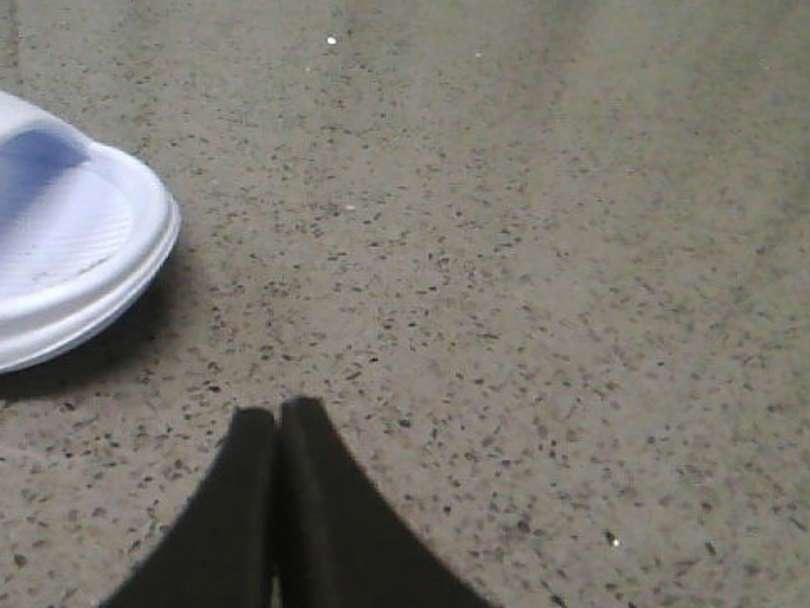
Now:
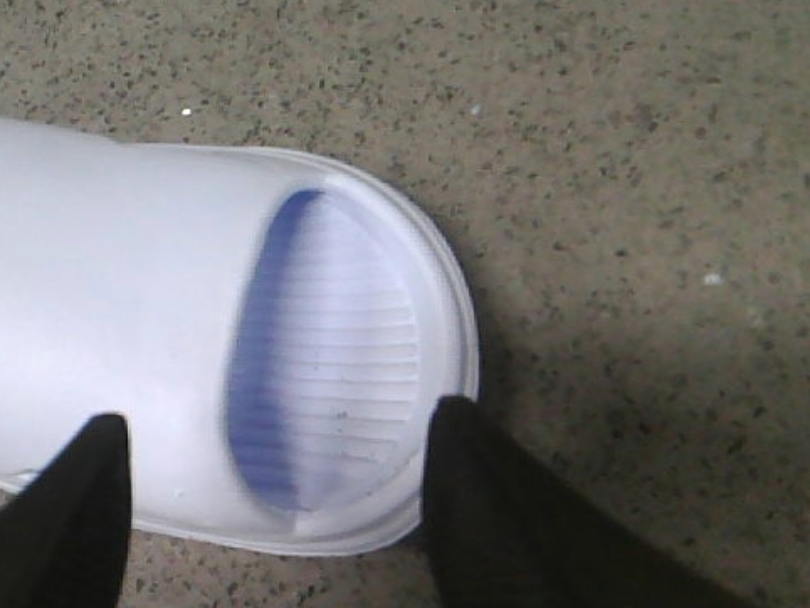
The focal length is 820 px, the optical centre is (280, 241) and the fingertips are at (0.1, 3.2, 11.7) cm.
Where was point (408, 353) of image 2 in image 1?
[116, 238]
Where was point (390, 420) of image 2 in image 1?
[84, 262]
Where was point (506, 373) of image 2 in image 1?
[190, 312]
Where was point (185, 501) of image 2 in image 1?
out of view
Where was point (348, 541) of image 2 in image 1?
[9, 344]
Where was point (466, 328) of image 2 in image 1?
[168, 227]
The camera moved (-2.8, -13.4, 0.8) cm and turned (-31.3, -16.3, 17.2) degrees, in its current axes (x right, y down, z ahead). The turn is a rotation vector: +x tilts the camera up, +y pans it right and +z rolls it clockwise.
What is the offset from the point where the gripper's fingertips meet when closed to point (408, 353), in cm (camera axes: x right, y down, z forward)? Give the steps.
Same point in image 1: (116, 238)
Lens distortion: small
Corrected for the turn = (116, 238) rotated by (31.3, 16.3, -17.2) degrees = (279, -230)
Parallax in y = -230 - 353 = -583 px
Pixels from centre = -230 - 241 = -471 px
Depth = (focal length * move down - pixels from centre * move ahead) / parallax = (820 * (-13.4) - (-471) * 0.8) / (-583) = (-10988 - (-376.8)) / (-583) = -10611.2 / (-583) = 18.2 cm
Right of the camera = (x - centre x) * depth / focal length = (408 - 280) * 18.2 / 820 = 2.8 cm
Down from the camera = (y - centre y) * depth / focal length = (353 - 241) * 18.2 / 820 = 2.5 cm
Offset = (right, down, depth) - fingertips = (2.8, 2.5, 18.2) - (0.1, 3.2, 11.7) = (2.7, -0.7, 6.5) cm
Between the fingers? no
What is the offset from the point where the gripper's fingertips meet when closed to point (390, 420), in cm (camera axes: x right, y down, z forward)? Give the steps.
Same point in image 1: (84, 262)
Lens distortion: small
Corrected for the turn = (84, 262) rotated by (31.3, 16.3, -17.2) degrees = (256, -188)
Parallax in y = -188 - 420 = -608 px
Pixels from centre = -188 - 241 = -429 px
Depth = (focal length * move down - pixels from centre * move ahead) / parallax = (820 * (-13.4) - (-429) * 0.8) / (-608) = (-10988 - (-343.2)) / (-608) = -10644.8 / (-608) = 17.5 cm
Right of the camera = (x - centre x) * depth / focal length = (390 - 280) * 17.5 / 820 = 2.3 cm
Down from the camera = (y - centre y) * depth / focal length = (420 - 241) * 17.5 / 820 = 3.8 cm
Offset = (right, down, depth) - fingertips = (2.3, 3.8, 17.5) - (0.1, 3.2, 11.7) = (2.2, 0.6, 5.8) cm
Between the fingers? no
